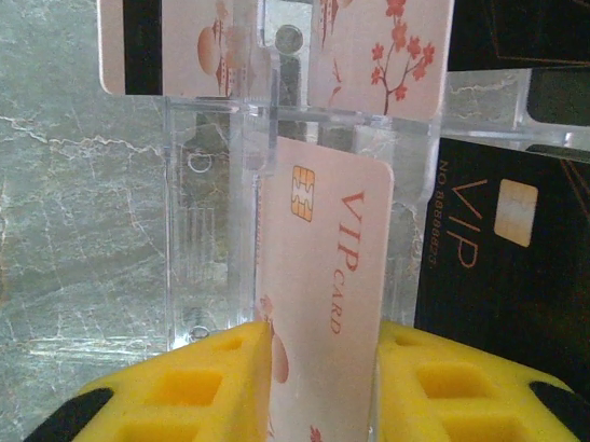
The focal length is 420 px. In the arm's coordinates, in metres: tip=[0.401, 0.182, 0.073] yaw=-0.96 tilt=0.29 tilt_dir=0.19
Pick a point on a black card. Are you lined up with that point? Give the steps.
Black card: pixel (539, 270)
Going straight down, the gripper lands at: (316, 338)
Offset right in the image ≈ 0.034 m
Offset up in the image ≈ 0.024 m
Image right, in the arm's axes = (cos(yaw), sin(yaw)) = (cos(-0.96), sin(-0.96)) = (0.574, -0.819)
Image up, in the arm's axes = (-sin(yaw), cos(yaw)) = (0.819, 0.574)
Move = offset right · image right + offset up · image up = 0.034 · (0.574, -0.819) + 0.024 · (0.819, 0.574) = (0.039, -0.014) m
Target = tip + move = (0.401, 0.182) + (0.039, -0.014) = (0.440, 0.168) m
Distance to move = √(0.039² + (-0.014)²) = 0.041 m
Lined up (within 0.02 m)? 0.041 ≥ 0.02, so no
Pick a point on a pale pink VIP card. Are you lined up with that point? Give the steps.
Pale pink VIP card: pixel (326, 199)
Going straight down, the gripper lands at: (316, 338)
Offset right in the image ≈ 0.001 m
Offset up in the image ≈ 0.032 m
Image right, in the arm's axes = (cos(yaw), sin(yaw)) = (cos(-0.96), sin(-0.96)) = (0.574, -0.819)
Image up, in the arm's axes = (-sin(yaw), cos(yaw)) = (0.819, 0.574)
Move = offset right · image right + offset up · image up = 0.001 · (0.574, -0.819) + 0.032 · (0.819, 0.574) = (0.027, 0.018) m
Target = tip + move = (0.401, 0.182) + (0.027, 0.018) = (0.428, 0.200) m
Distance to move = √(0.027² + 0.018²) = 0.032 m
Lined up (within 0.02 m)? 0.032 ≥ 0.02, so no
